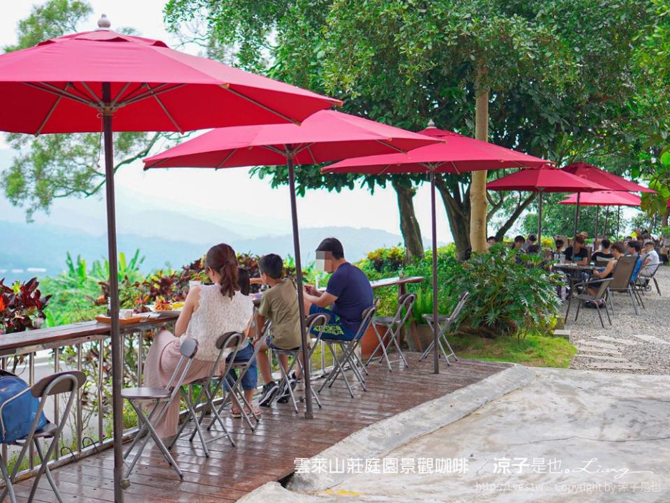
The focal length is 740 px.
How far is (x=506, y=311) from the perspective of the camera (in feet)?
30.1

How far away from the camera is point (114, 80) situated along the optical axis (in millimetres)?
2797

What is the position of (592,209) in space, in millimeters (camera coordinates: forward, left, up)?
(29703, -10412, 1677)

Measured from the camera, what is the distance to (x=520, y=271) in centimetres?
937

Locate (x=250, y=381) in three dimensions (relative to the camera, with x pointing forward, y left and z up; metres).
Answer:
(5.59, 0.64, -0.98)

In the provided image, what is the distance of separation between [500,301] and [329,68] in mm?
3997

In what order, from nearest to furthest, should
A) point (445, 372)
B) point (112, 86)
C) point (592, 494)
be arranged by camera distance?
point (112, 86) → point (592, 494) → point (445, 372)

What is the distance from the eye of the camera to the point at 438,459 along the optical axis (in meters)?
5.02

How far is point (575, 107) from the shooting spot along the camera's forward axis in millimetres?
12758

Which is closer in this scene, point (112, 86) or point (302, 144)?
point (112, 86)

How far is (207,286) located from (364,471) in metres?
1.57

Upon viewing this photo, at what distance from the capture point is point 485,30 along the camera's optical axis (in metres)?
9.60

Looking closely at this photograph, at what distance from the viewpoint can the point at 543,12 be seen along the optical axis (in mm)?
10469

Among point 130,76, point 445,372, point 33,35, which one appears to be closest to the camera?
point 130,76

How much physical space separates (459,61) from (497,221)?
110ft

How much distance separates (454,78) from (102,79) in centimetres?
958

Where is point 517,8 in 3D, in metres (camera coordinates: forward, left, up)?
(11.47, -2.85, 3.79)

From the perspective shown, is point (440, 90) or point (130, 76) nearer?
point (130, 76)

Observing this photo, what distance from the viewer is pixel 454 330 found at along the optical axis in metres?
9.38

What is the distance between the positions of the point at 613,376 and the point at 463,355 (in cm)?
189

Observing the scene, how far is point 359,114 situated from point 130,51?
10312 millimetres

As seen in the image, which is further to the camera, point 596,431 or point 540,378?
point 540,378

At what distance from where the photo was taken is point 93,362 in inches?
320
